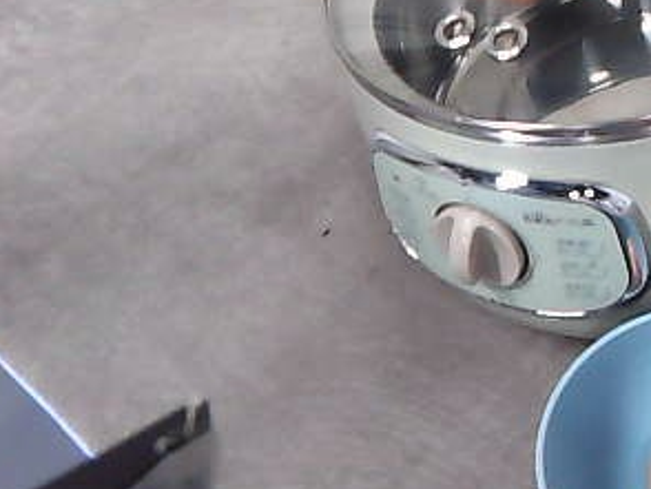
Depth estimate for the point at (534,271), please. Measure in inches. about 14.4 in
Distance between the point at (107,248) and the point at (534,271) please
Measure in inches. about 11.4 in
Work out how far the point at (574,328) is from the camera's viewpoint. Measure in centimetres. about 39.4 cm
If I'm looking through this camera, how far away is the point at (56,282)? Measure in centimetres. about 57.4 cm
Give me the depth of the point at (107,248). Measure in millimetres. about 579 mm
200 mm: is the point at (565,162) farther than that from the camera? yes
